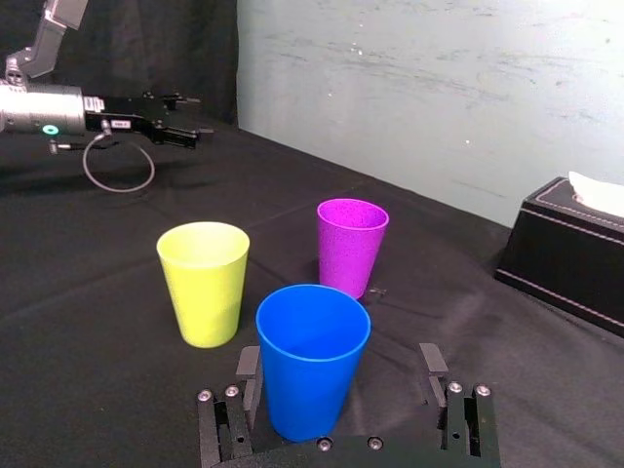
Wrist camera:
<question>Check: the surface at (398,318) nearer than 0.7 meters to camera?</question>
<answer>yes</answer>
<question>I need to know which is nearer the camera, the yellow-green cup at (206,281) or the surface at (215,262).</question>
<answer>the yellow-green cup at (206,281)</answer>
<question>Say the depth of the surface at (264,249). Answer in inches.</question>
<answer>~17 inches</answer>
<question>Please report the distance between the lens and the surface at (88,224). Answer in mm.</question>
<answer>~443 millimeters</answer>
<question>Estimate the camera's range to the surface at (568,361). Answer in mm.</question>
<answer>~316 millimeters</answer>
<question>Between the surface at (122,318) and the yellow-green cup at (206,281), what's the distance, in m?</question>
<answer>~0.11 meters</answer>
